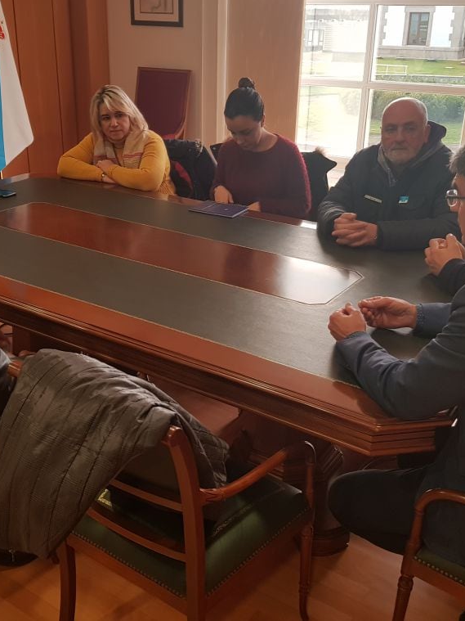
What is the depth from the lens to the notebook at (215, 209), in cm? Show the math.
Edges: (190, 207), (245, 212)
Physical size across the view ≈ 22.6 cm
Size in pixels = √((245 - 190)² + (212 - 207)²) = 55 px
Focal length ≈ 650 px
Distance from the camera = focal length × physical size / size in pixels = 650 × 22.6 / 55 = 267.1 cm
